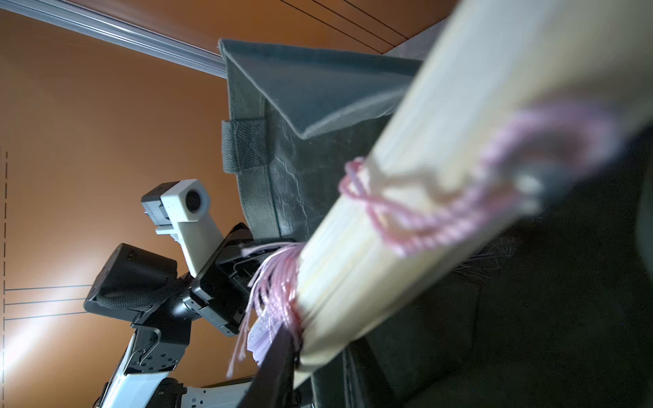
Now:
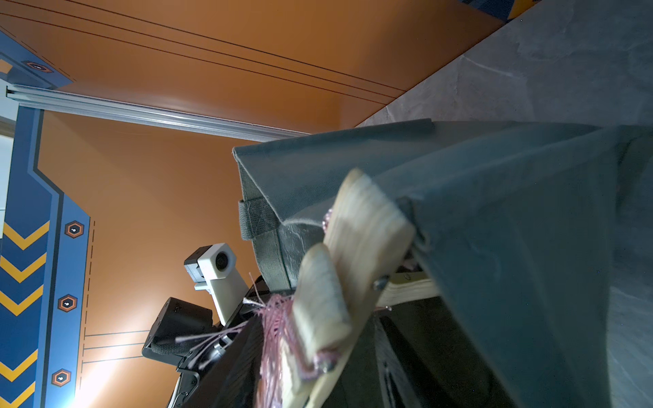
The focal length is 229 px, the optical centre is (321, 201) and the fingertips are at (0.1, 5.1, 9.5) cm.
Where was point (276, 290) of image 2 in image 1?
[261, 239]
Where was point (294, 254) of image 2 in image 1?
[287, 197]
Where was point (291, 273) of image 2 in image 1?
[283, 219]
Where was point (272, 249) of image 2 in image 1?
[262, 189]
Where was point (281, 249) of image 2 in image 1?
[272, 190]
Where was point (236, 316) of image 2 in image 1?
[211, 267]
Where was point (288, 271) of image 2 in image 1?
[279, 217]
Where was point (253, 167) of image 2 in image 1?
[251, 67]
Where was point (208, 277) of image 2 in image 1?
[175, 218]
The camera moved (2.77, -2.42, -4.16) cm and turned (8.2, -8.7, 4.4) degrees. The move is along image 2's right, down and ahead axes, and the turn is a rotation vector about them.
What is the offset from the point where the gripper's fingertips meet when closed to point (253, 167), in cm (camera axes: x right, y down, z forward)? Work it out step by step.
Same point in image 1: (251, 67)
Lens distortion: small, but non-square pixels can throw off triangulation
Depth: about 19.6 cm
Right of the camera: about -5.8 cm
Down from the camera: about -2.7 cm
From the fingertips = (right, down, depth) - fingertips = (-5.8, -2.7, 19.6) - (0.1, 5.1, 9.5) = (-5.9, -7.8, 10.1) cm
Between the fingers? no
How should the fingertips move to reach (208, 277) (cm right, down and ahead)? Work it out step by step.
Same point in image 1: (175, 218)
Lens distortion: small, but non-square pixels can throw off triangulation
Depth: about 26.2 cm
Right of the camera: about -12.9 cm
Down from the camera: about 8.1 cm
From the fingertips = (right, down, depth) - fingertips = (-12.9, 8.1, 26.2) - (0.1, 5.1, 9.5) = (-13.0, 3.0, 16.7) cm
Between the fingers? no
